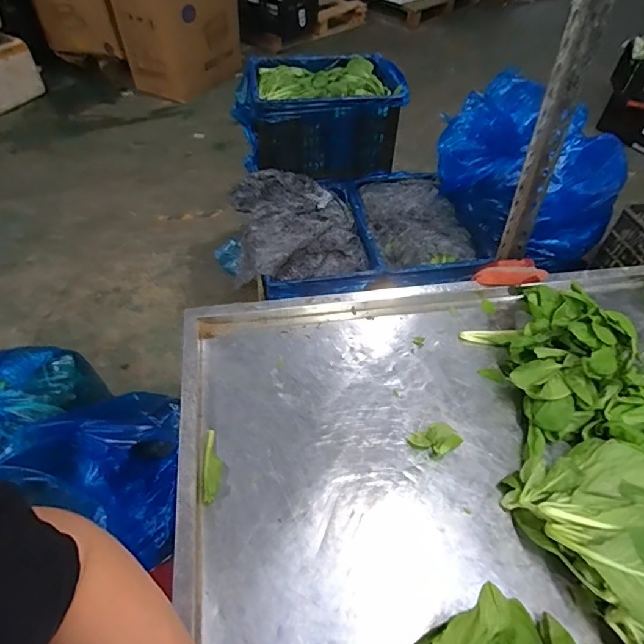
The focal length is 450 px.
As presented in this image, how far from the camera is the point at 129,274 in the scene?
1.796 m

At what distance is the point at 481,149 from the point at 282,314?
40.06 inches

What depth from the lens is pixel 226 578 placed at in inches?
17.15

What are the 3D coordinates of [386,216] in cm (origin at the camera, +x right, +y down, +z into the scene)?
(21.0, -34.6, 147.0)

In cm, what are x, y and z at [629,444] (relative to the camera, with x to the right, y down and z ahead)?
(33.9, 13.5, 49.4)

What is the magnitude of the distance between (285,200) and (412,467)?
3.728 feet

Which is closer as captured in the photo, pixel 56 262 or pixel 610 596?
pixel 610 596

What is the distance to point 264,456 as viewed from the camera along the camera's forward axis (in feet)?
1.710

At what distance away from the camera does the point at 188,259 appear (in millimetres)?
1885

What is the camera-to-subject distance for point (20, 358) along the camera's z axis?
1.131 meters

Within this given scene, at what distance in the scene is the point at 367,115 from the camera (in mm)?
1440

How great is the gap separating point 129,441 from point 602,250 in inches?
55.40

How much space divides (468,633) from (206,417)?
345 mm

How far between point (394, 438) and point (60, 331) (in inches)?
59.31

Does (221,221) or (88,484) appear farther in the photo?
(221,221)

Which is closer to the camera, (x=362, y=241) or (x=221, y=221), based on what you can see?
(x=362, y=241)

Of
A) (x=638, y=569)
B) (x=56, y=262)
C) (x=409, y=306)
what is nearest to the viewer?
(x=638, y=569)

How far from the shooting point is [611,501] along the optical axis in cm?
44.0

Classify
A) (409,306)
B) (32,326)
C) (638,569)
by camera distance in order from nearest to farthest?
1. (638,569)
2. (409,306)
3. (32,326)

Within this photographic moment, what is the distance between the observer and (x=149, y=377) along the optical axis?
152.1 cm

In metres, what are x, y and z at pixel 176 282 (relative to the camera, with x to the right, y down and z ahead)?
(-0.585, -0.157, 1.803)

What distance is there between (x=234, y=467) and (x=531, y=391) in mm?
365

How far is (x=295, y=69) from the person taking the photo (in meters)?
1.540
